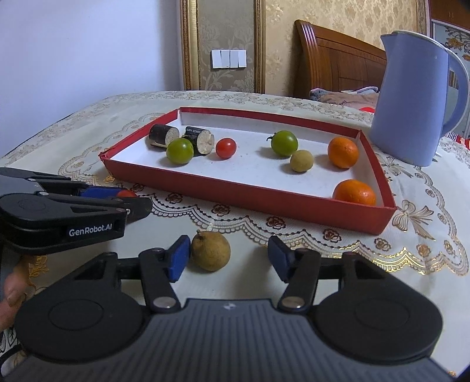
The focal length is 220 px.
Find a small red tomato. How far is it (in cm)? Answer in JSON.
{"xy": [226, 147], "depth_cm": 27.6}
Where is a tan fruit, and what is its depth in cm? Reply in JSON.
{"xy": [209, 247], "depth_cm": 14.6}
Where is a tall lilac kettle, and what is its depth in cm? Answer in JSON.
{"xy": [408, 126], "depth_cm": 26.8}
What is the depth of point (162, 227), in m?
0.191
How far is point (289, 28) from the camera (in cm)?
96.2
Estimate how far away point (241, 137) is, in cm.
33.9
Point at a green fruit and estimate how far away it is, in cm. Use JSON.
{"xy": [180, 151], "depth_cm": 26.1}
